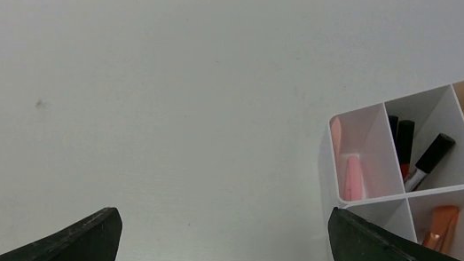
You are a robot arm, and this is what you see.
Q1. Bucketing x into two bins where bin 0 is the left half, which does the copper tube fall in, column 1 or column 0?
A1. Column 1

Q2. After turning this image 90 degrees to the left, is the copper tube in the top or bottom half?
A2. Top

